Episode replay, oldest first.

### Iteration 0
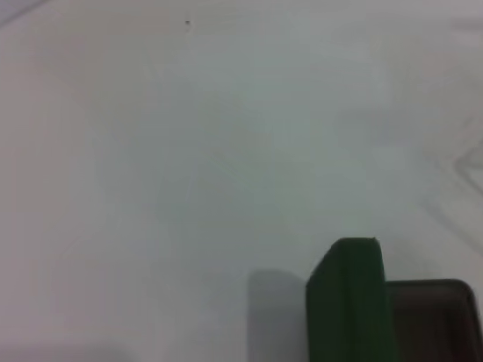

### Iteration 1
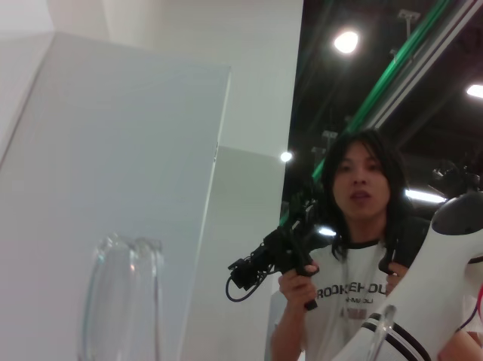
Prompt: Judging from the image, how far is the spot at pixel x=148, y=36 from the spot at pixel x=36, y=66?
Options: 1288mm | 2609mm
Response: 1288mm

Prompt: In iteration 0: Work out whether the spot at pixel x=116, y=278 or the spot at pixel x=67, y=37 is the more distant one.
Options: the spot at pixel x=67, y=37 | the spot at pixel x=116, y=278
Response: the spot at pixel x=67, y=37

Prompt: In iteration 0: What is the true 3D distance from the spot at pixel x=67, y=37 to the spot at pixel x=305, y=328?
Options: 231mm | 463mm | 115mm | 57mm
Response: 231mm

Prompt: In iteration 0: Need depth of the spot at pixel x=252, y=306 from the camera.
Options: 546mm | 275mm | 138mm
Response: 275mm

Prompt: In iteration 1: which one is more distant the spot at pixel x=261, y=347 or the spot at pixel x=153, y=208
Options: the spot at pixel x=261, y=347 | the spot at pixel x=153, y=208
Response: the spot at pixel x=261, y=347

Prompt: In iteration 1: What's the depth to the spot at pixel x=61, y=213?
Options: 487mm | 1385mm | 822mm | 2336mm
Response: 822mm

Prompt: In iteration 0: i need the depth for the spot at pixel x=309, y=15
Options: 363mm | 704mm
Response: 363mm

